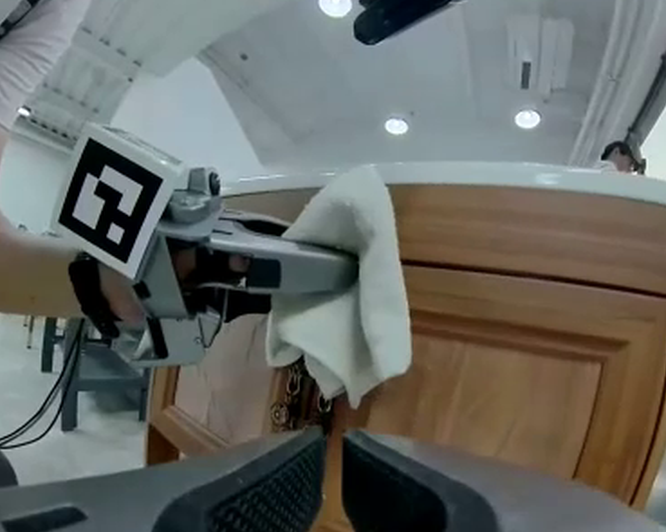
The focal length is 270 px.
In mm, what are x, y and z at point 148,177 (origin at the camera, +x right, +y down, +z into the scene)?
(-94, -47, 123)

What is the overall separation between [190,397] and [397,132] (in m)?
7.67

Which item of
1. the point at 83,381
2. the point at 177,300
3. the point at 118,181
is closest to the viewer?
the point at 118,181

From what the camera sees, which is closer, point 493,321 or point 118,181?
point 118,181

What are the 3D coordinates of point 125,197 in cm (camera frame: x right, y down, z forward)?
(-10.9, -3.8, 12.3)

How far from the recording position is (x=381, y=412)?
8.25 inches

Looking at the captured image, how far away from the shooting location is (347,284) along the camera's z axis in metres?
0.19

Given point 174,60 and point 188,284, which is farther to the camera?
point 174,60

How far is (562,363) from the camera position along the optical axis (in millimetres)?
157

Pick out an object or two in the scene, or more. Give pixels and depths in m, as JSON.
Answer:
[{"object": "panelled door", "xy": [545, 352], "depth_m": 0.164}, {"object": "cloth", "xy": [356, 280], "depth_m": 0.191}]

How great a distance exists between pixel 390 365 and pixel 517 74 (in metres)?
6.83

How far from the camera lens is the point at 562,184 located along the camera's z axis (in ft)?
0.60

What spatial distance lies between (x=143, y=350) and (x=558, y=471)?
338mm

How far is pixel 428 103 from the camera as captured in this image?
5861mm

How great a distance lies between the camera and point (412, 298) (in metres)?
0.22

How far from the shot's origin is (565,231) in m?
0.17

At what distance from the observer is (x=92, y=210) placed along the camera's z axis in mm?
120

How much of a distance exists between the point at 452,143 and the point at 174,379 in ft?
26.29
